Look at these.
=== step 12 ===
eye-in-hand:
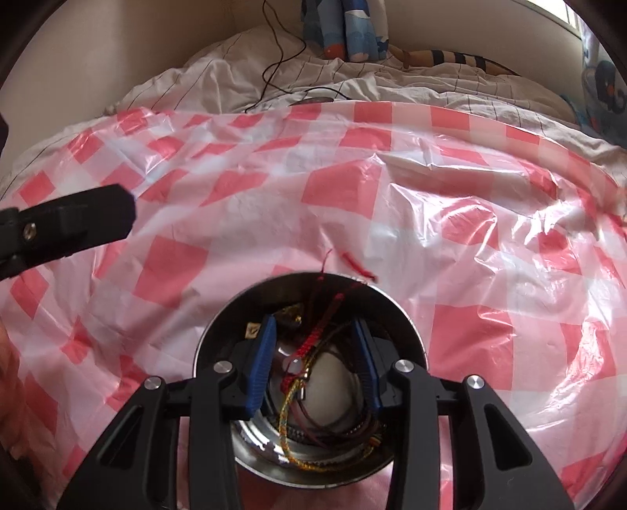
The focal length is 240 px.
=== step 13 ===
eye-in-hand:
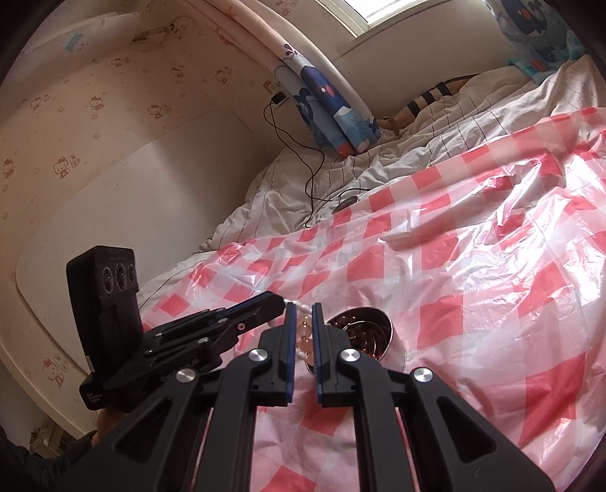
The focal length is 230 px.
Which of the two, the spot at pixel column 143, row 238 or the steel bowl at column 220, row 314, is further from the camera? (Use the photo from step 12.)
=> Looks like the spot at pixel column 143, row 238.
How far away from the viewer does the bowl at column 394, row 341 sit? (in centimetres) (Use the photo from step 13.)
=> 19.4 centimeters or so.
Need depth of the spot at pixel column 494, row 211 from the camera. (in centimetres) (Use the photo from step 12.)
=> 17.3 centimeters or so.
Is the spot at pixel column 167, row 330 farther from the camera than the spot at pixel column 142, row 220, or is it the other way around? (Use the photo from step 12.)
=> The farther one is the spot at pixel column 142, row 220.
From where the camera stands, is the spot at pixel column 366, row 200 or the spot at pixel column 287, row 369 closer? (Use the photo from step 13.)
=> The spot at pixel column 287, row 369 is in front.
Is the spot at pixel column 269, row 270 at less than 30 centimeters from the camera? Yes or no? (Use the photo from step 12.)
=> yes
